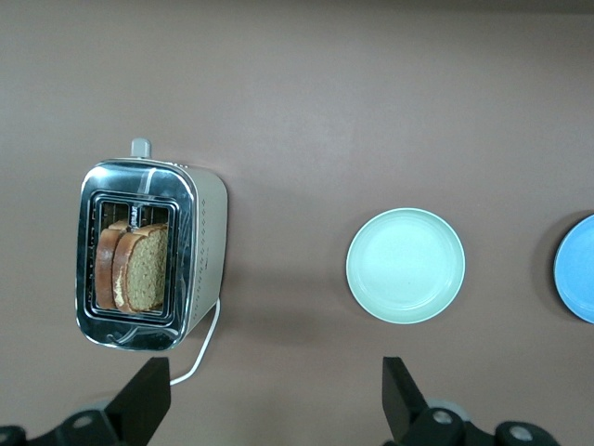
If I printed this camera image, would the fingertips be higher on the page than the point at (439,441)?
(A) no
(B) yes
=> B
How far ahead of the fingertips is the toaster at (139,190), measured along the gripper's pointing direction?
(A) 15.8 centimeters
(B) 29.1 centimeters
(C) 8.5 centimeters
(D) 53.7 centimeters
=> B
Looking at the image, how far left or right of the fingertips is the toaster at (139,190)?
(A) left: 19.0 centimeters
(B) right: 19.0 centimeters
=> A
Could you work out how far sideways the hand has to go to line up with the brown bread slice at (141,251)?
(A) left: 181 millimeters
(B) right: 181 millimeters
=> A
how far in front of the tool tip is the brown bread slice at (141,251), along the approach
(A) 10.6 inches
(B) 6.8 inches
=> A
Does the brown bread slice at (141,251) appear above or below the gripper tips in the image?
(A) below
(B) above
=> B
